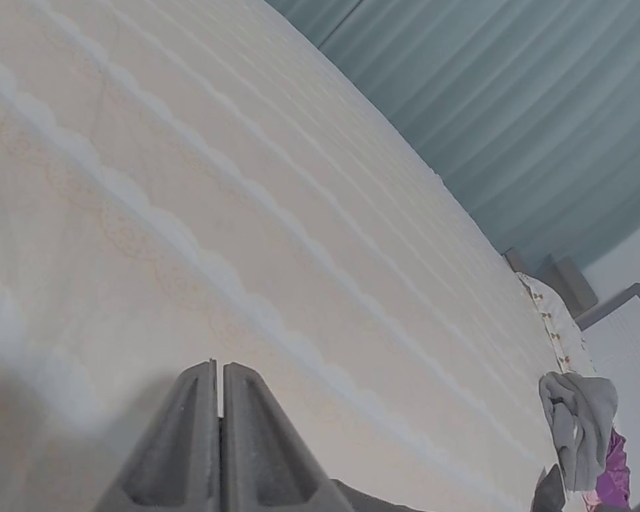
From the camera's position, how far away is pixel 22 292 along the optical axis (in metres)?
0.080

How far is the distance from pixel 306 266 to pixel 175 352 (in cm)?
11.1

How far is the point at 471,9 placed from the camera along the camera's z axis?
3.623 feet

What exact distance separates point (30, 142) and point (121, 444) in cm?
11.9

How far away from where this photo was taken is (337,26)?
117.8 cm

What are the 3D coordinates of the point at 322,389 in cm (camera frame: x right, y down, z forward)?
(0.3, 6.5, 16.9)

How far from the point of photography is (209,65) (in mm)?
277

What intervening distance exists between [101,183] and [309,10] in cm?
136.7

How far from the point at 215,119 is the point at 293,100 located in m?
0.201

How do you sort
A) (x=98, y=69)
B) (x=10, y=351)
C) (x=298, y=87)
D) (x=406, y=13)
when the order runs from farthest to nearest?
(x=406, y=13), (x=298, y=87), (x=98, y=69), (x=10, y=351)

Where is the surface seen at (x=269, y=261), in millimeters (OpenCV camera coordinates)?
(-27, 3, 188)

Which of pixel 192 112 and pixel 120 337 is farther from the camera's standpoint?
pixel 192 112

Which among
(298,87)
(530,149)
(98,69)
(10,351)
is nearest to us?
(10,351)

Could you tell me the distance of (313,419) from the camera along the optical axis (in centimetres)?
15.5

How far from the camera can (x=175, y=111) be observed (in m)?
0.193

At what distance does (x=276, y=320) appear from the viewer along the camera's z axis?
0.553ft

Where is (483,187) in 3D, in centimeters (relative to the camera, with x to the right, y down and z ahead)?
(73.8, -27.7, 152.2)

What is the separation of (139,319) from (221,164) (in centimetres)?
12.1

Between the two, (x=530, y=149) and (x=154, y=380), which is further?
(x=530, y=149)

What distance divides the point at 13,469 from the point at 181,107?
0.212 meters

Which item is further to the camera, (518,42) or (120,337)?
(518,42)

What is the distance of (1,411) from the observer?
0.062 meters

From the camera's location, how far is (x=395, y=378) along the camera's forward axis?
0.749 ft
